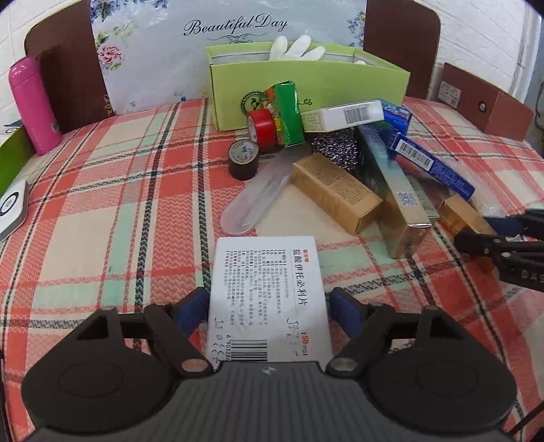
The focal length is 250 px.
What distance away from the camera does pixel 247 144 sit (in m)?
0.243

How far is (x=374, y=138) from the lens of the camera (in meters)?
0.220

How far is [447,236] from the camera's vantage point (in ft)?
0.638

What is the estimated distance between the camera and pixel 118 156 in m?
0.266

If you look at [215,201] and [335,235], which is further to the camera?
[215,201]

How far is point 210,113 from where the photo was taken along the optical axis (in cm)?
33.1

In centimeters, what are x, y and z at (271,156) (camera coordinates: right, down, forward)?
(0.3, -7.9, 26.1)

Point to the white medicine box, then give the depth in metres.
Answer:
(267, 299), 0.133 metres

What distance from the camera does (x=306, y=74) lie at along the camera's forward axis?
0.254 meters

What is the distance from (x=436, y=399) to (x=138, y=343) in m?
0.148

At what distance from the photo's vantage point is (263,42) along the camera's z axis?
1.095 ft

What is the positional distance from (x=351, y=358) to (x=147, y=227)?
0.187 metres

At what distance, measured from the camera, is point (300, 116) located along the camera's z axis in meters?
0.219

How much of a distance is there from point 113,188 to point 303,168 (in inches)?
7.66

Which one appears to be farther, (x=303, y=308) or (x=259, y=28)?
(x=259, y=28)

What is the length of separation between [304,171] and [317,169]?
0.46 inches

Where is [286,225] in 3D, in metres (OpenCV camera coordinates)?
(0.014, -0.004, 0.200)

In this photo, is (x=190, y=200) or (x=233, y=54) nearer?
(x=190, y=200)
